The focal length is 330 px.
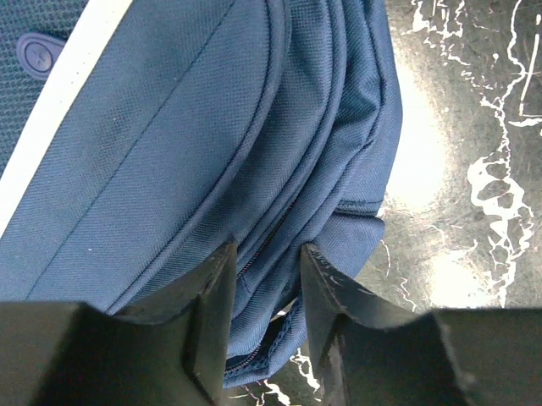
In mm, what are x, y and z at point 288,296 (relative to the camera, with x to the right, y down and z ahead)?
(8, 45, 163)

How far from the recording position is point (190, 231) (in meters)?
0.14

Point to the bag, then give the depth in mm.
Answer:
(169, 152), 133 mm

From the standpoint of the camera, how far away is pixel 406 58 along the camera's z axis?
0.16 metres

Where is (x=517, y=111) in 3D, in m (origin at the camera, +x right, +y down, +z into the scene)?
(0.122, -0.047, 0.163)

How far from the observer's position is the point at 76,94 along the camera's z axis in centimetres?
12.2

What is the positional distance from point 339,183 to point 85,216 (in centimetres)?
10.9

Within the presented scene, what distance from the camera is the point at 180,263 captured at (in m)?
0.15

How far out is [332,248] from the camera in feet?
0.51

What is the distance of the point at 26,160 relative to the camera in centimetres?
13.1

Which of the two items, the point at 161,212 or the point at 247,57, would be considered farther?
the point at 161,212

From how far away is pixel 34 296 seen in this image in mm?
156

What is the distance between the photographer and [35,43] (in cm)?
11.5

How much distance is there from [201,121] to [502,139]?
15.3 centimetres

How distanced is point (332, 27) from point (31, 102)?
0.12 metres

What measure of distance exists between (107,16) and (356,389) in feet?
0.45

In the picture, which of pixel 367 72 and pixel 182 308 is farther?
pixel 367 72
